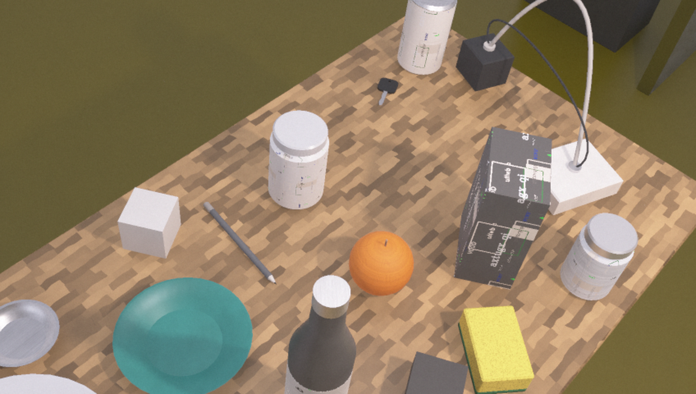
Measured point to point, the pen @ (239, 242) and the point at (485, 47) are 46.2 cm apart.
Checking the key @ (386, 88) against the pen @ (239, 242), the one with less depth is the pen.
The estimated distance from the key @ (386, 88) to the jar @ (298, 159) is 27.7 cm.
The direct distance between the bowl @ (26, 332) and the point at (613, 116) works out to 184.1 cm.
